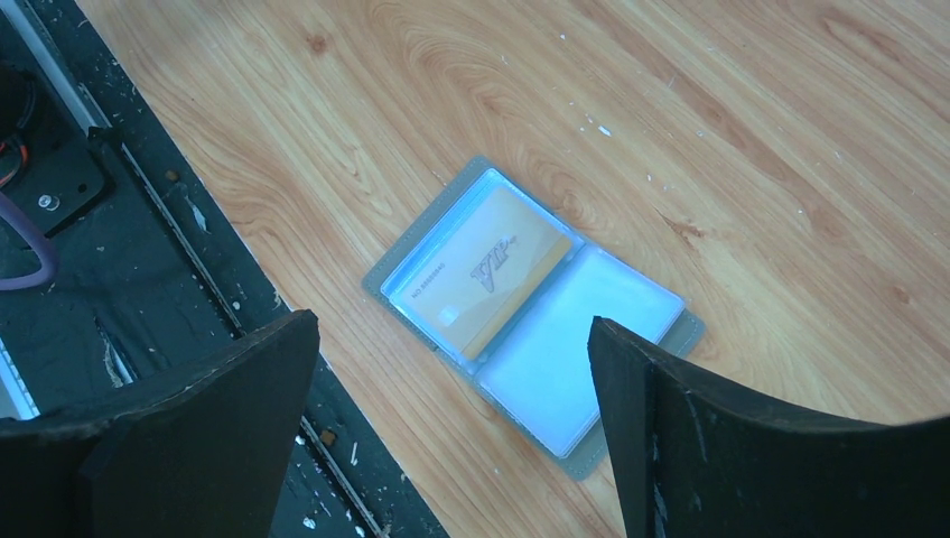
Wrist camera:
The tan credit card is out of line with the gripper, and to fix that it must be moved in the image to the left.
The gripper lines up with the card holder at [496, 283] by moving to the right.
